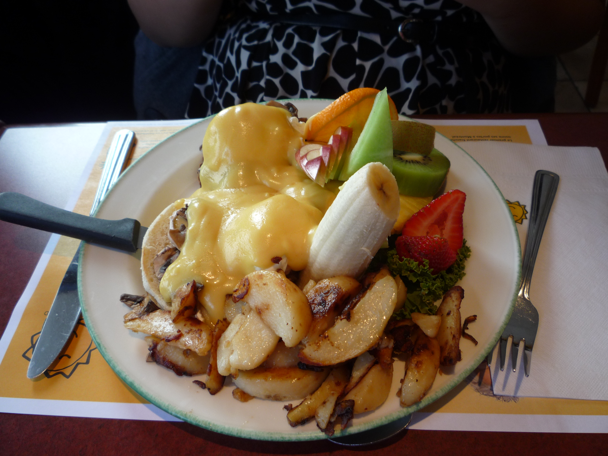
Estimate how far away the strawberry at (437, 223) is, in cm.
32.5
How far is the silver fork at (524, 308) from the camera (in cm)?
32.3
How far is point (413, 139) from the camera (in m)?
0.361
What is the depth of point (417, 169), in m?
0.344
